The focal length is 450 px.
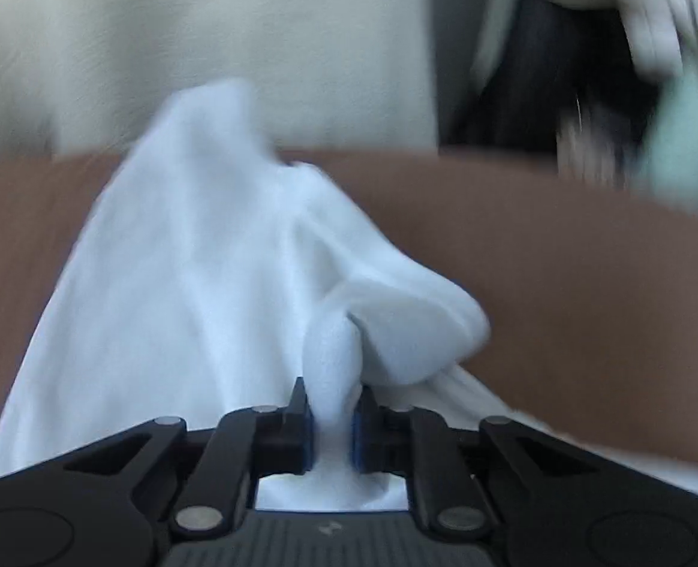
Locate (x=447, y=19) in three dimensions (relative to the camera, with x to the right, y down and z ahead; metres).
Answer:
(0.168, -0.440, 0.644)

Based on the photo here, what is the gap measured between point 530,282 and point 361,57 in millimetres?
359

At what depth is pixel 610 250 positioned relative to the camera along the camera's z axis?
0.314m

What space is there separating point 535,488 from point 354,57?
514mm

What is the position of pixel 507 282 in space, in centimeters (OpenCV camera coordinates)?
(9.5, -0.1, 25.7)

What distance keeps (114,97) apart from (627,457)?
1.751 feet

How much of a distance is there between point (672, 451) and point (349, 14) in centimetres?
51.4

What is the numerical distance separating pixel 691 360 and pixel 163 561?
326 millimetres

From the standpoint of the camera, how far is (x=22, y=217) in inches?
8.88

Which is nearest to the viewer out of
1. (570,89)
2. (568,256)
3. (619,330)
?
(619,330)

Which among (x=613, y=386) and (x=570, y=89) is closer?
(x=613, y=386)

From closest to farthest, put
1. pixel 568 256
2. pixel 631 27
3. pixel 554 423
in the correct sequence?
pixel 554 423 → pixel 568 256 → pixel 631 27

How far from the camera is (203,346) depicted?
0.174m

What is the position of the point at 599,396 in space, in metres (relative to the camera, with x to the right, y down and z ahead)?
(0.134, 0.059, 0.206)

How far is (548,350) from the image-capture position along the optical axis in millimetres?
223

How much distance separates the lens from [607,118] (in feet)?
2.404

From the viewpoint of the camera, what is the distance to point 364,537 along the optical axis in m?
0.060

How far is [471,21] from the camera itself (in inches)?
26.10

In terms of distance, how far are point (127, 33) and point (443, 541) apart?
509mm

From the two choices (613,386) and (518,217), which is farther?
(518,217)

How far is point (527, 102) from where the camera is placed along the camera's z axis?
0.636 meters

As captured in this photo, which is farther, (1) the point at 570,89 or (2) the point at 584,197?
(1) the point at 570,89

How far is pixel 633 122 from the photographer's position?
71.0 centimetres
